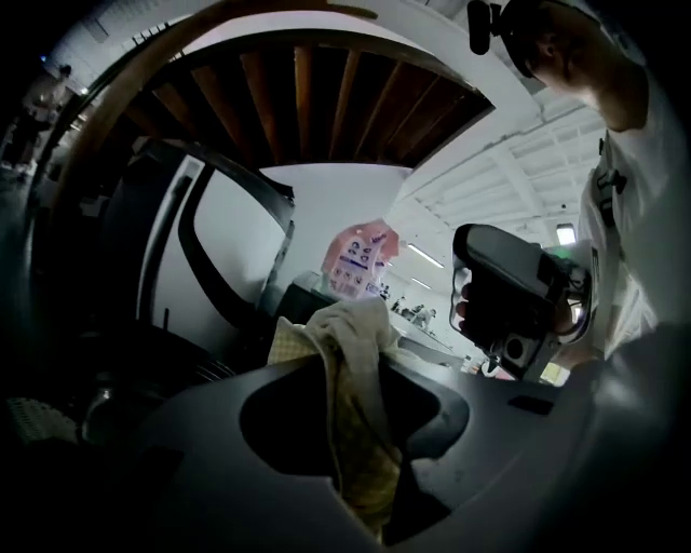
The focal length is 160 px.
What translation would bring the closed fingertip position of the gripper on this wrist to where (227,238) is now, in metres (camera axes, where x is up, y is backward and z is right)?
(0.158, -0.291, -0.353)

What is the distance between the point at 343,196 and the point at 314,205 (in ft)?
1.122

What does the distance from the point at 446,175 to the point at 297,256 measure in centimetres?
188.1

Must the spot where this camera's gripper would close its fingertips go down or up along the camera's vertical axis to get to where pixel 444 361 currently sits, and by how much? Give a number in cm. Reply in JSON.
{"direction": "down", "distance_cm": 19.6}

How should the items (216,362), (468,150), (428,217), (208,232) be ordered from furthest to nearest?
(428,217) → (468,150) → (208,232) → (216,362)

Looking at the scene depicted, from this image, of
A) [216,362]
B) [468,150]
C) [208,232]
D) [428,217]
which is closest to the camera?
[216,362]

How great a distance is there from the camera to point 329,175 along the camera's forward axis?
1.636m

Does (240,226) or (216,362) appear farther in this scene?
(240,226)

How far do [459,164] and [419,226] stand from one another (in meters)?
1.923

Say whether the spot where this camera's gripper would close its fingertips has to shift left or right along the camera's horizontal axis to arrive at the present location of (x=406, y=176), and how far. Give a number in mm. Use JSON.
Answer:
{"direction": "right", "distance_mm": 738}

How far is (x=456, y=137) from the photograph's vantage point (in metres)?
1.006

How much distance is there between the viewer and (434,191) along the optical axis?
2.112m

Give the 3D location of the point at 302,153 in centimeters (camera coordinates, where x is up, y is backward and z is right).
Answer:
(121.1, -139.1, -45.1)

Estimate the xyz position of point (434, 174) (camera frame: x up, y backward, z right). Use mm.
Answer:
(1140, -1561, 985)

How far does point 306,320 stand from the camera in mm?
314

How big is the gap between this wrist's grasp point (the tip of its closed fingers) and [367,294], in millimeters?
272

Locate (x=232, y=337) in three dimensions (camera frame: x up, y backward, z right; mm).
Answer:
(-216, -470, -393)

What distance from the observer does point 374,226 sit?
41.4 centimetres

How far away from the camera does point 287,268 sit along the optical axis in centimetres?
168.5

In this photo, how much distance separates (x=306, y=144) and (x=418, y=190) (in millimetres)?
1522

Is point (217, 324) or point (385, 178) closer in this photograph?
point (217, 324)

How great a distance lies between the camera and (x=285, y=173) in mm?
1538

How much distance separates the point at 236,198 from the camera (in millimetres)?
389

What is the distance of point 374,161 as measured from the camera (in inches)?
65.55

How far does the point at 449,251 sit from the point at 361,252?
379.8 cm

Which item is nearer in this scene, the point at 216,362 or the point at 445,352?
the point at 216,362

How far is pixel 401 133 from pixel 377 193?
70.9 centimetres
